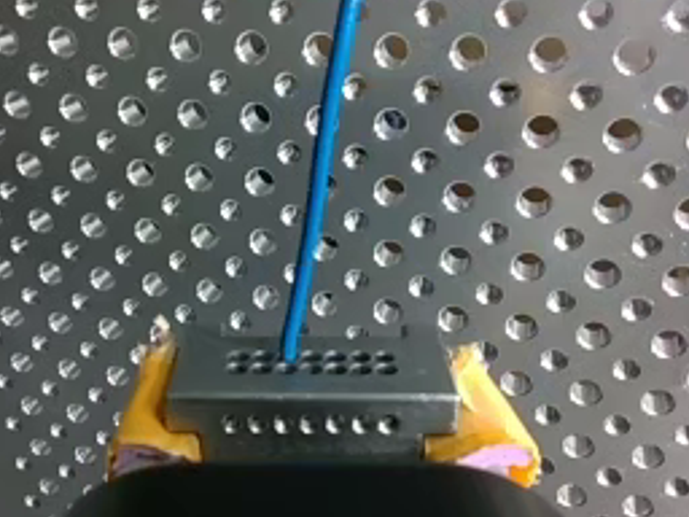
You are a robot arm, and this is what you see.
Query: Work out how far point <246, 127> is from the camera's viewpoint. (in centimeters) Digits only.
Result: 23.8
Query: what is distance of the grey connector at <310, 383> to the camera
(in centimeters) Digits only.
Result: 11.4
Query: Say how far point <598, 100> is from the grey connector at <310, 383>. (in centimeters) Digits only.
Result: 13.4
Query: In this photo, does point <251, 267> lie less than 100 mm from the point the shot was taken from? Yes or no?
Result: No.
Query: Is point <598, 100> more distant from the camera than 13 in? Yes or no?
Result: No.
